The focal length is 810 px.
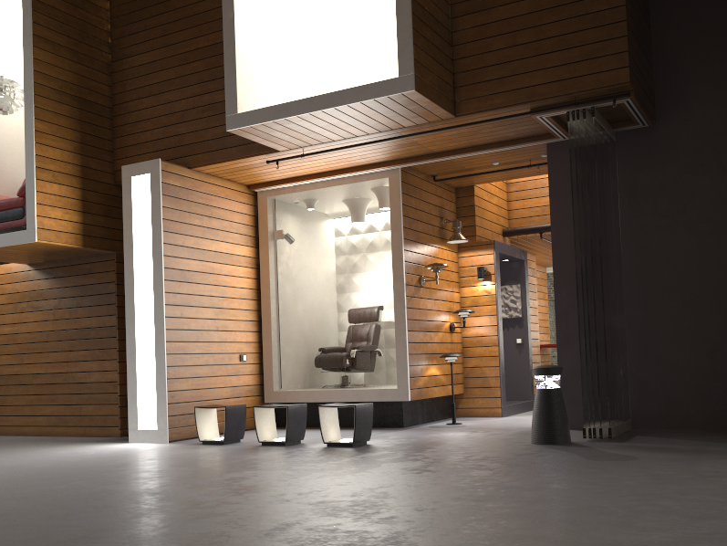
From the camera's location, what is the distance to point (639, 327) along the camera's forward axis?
8.16 meters

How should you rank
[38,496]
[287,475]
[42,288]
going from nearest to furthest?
[38,496], [287,475], [42,288]

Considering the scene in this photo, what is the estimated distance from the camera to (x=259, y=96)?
26.9ft

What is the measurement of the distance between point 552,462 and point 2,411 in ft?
25.5

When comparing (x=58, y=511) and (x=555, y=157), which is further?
(x=555, y=157)

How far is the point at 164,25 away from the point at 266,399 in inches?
182

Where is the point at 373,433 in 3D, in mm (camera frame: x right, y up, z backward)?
(110, -1762, -8802)

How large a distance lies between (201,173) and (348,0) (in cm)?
259

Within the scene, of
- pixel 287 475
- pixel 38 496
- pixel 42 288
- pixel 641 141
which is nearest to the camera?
pixel 38 496

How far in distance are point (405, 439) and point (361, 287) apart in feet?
12.6

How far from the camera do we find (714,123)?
8.00m

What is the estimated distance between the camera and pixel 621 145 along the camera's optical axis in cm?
841

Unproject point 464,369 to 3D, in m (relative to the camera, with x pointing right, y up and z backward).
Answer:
(1.34, -1.28, -10.68)

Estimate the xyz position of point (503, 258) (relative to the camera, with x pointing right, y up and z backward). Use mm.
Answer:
(1988, 195, -11500)

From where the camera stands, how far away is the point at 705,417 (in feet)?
25.6

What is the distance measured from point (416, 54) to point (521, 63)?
1.07 m

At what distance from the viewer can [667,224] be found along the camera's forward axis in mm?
8130

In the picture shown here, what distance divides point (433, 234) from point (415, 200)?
62 centimetres

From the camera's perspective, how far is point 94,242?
9475 millimetres

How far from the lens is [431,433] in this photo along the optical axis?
853 cm

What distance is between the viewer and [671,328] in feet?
26.3

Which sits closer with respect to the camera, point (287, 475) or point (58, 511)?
point (58, 511)

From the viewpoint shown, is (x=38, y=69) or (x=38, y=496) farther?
(x=38, y=69)
